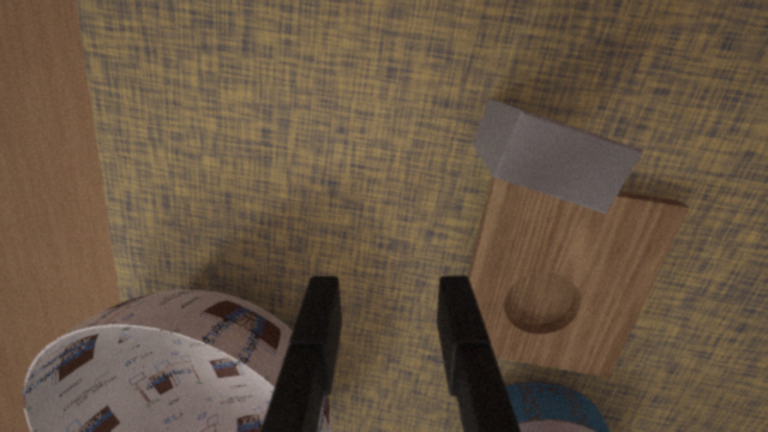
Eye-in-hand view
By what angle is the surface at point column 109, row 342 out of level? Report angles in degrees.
60

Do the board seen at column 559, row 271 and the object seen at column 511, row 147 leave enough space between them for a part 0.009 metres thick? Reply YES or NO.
NO

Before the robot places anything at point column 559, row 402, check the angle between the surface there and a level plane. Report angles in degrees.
90

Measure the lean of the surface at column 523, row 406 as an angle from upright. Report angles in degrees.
0

